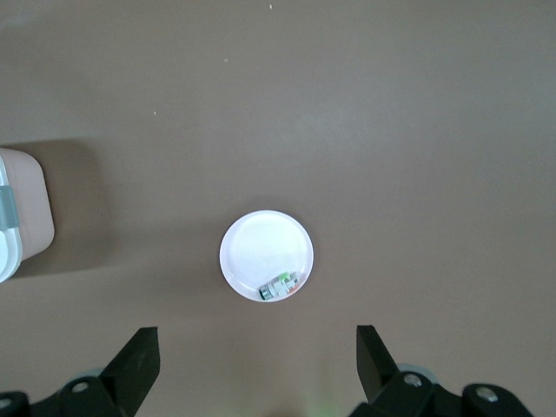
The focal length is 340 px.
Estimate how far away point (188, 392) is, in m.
0.711
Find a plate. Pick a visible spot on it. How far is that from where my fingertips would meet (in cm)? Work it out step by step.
Where the fingertips would meet: at (257, 332), depth ≈ 16.4 cm
Plate: at (265, 248), depth ≈ 67.2 cm
Forward = object depth - fingertip depth = 67.2 - 16.4 = 50.8 cm
Right of the fingertips ≈ -1.8 cm
Down from the fingertips ≈ 1.6 cm
Total distance = √(forward² + right² + down²) = √(50.8² + (-1.8)² + 1.6²) = 50.9 cm
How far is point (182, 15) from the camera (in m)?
0.614
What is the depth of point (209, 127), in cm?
64.3
